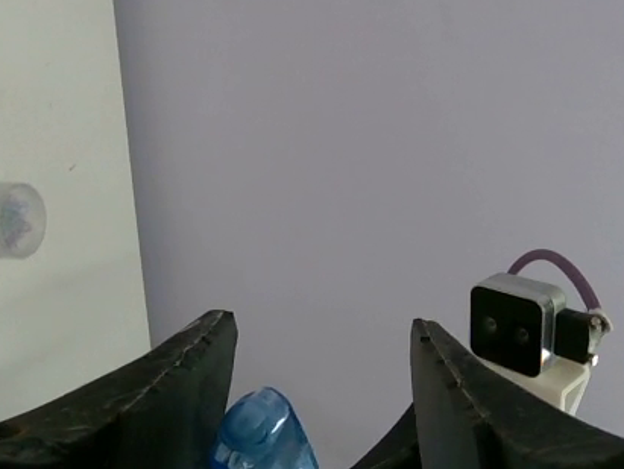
Prompt: depth from camera for point (96, 161)
A) 67.0 cm
B) 134.1 cm
Response: A

Prompt: Tell me how far into the scene point (46, 264) sits, measured from the camera.
A) 114.6 cm
B) 57.2 cm
Response: B

Prompt: Is point (433, 49) less than 100 cm out from the lens?
A) Yes
B) No
Response: A

Prompt: Camera-to-point (447, 113) range?
A) 71.1 cm
B) 47.2 cm
Response: A

Prompt: What's the camera's distance to point (342, 128)?
A) 33.9 cm
B) 15.6 cm
C) 73.7 cm
D) 160.3 cm
Response: C

Prompt: distance from point (433, 49) to point (96, 161)?
A) 40.6 cm
B) 58.0 cm
Response: A

Prompt: How far is point (585, 281) from me, looking through this camera?
A) 35.6 cm
B) 135.9 cm
C) 69.6 cm
D) 265.6 cm
Response: C

Prompt: Let me know the depth of point (140, 187).
A) 79.4 cm
B) 517.6 cm
C) 148.3 cm
D) 277.1 cm
Response: A

